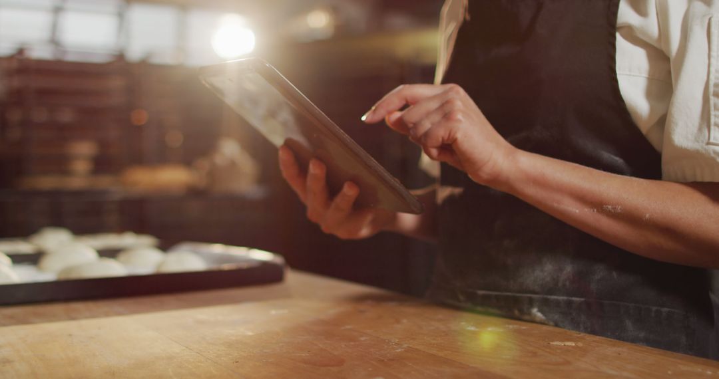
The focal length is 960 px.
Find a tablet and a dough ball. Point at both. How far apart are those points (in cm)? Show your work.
Tablet: at (305, 131), depth ≈ 91.5 cm
Dough ball: at (93, 270), depth ≈ 109.5 cm
Gap across the image ≈ 29.1 cm
Depth gap = 109.5 − 91.5 = 18.0 cm
Total distance = √(gap across the image² + depth gap²) = √(29.1² + 18.0²) = 34.2 cm
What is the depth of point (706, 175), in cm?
85.6
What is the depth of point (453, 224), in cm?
104.0
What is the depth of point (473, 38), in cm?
102.4
